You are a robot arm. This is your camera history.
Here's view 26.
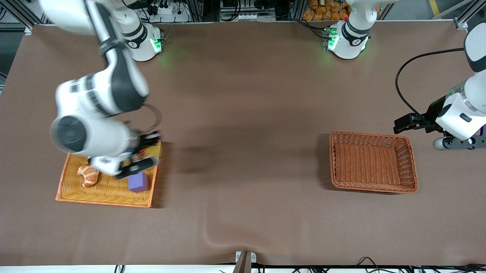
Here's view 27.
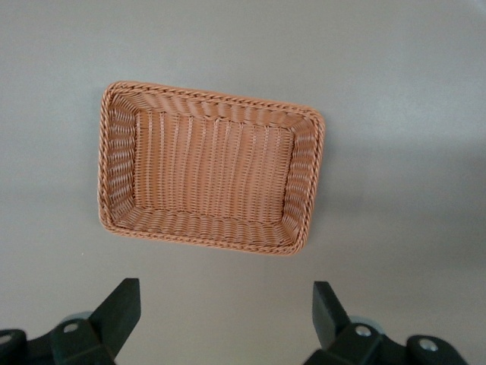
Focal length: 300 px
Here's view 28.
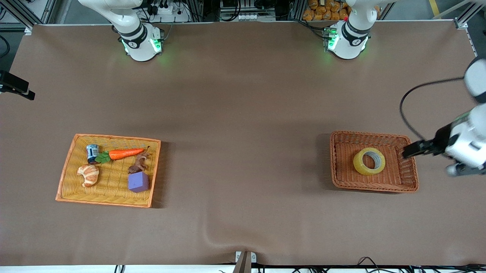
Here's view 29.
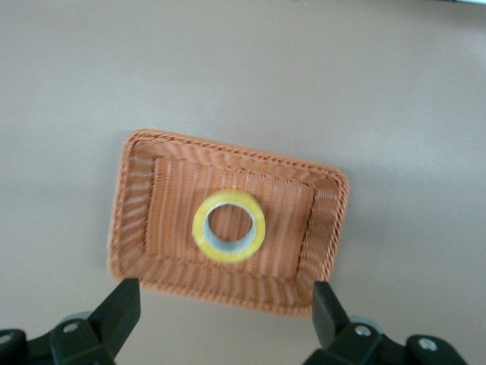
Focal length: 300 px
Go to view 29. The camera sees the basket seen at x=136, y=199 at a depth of 0.472 meters.
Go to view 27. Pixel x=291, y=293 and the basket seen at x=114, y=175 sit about 0.394 meters from each other.
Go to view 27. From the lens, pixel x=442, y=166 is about 0.535 meters away.
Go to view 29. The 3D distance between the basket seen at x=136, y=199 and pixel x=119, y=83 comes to 0.190 meters.
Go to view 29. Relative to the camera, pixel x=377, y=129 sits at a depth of 0.498 meters.
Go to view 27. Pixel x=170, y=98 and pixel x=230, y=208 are 0.215 meters apart.
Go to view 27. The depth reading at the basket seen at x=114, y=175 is 0.484 meters.
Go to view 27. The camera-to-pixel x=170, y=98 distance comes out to 0.457 meters.
